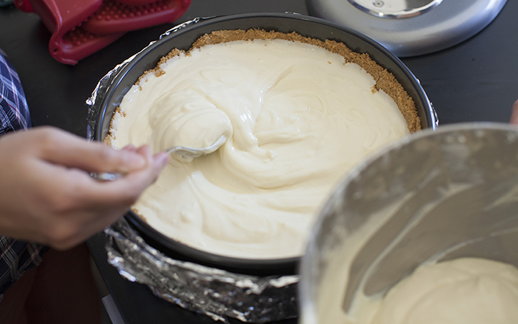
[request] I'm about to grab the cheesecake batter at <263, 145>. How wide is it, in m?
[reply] 0.206 metres
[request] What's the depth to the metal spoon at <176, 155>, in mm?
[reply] 351 millimetres
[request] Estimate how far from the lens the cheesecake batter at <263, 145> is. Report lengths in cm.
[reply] 38.5 centimetres
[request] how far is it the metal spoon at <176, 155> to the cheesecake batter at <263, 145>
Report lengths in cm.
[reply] 6.9 centimetres
